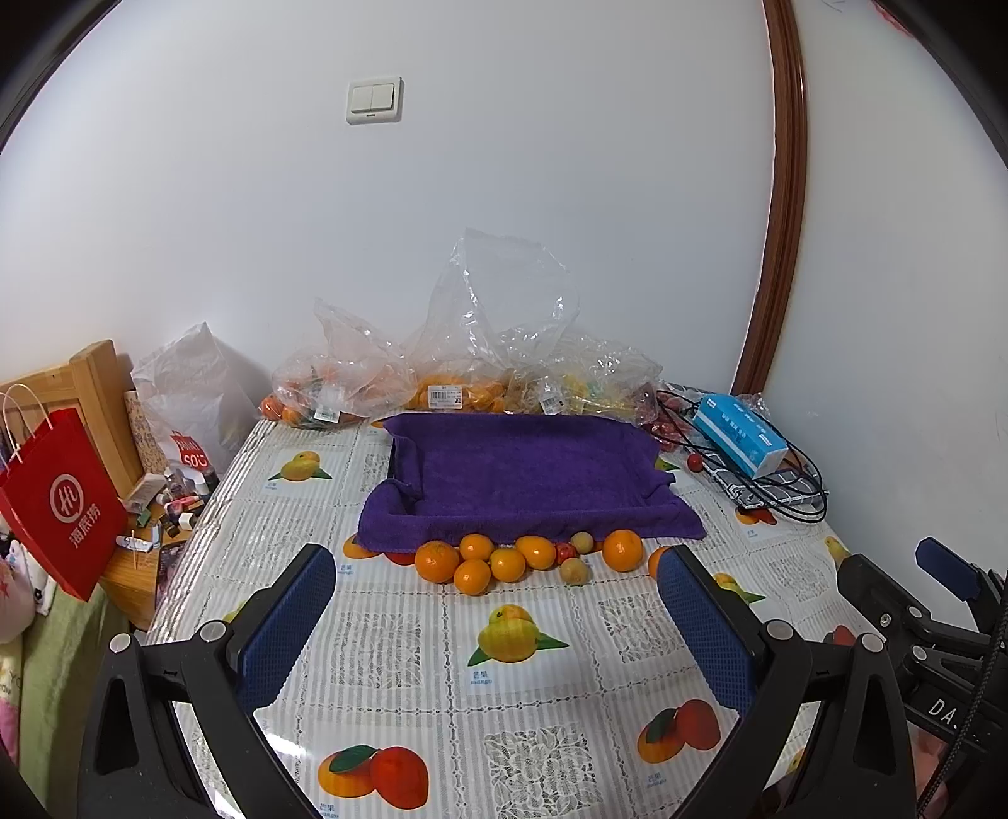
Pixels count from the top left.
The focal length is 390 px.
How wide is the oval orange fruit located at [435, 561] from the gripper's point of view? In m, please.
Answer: about 0.039 m
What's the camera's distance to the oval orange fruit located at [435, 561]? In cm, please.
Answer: about 33.8 cm
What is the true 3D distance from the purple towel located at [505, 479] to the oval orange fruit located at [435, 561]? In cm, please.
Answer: about 17.2 cm
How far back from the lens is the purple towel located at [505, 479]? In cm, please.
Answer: about 48.4 cm
